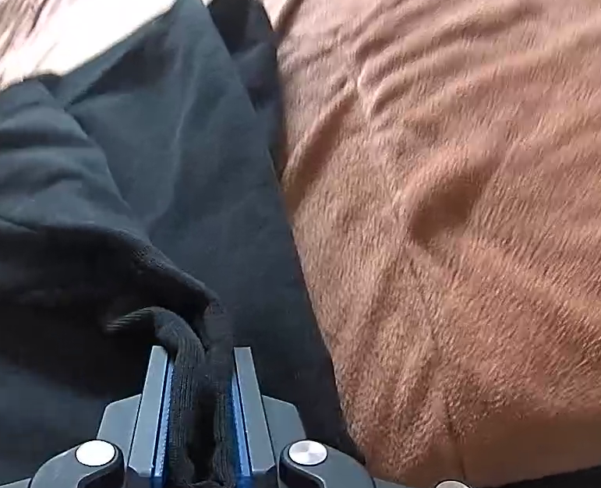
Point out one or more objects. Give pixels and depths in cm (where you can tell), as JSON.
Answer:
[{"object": "brown bed cover", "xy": [556, 103], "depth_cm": 20.5}, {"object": "garment", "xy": [82, 198]}]

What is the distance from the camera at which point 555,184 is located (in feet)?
0.613

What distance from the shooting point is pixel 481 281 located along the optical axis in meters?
0.180

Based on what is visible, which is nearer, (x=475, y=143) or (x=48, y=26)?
(x=475, y=143)

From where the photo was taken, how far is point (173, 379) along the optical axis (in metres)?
0.111

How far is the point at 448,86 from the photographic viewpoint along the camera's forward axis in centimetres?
23.3

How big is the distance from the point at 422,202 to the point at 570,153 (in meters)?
0.072

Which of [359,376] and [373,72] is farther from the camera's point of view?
[373,72]

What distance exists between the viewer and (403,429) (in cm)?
16.1

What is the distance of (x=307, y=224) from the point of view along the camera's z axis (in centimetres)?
22.3

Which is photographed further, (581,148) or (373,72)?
(373,72)

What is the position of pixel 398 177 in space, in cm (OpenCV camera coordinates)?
(4.4, -2.9, 21.8)

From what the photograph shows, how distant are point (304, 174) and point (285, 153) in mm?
19

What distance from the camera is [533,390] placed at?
15.2cm

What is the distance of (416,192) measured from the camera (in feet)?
0.687

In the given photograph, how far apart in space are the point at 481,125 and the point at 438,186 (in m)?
0.040

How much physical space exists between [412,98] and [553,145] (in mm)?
76

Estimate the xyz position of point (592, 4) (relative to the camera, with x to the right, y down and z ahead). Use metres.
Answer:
(0.175, -0.133, 0.223)
